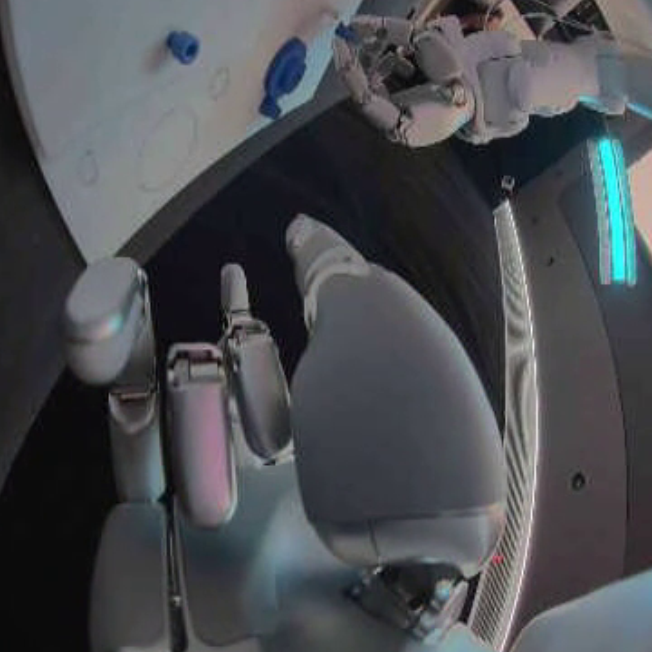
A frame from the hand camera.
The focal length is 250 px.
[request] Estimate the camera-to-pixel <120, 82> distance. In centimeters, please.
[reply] It's about 7.2cm away.
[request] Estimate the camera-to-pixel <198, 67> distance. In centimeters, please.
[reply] It's about 11.6cm away.
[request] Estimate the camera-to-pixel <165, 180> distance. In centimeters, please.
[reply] It's about 17.0cm away.
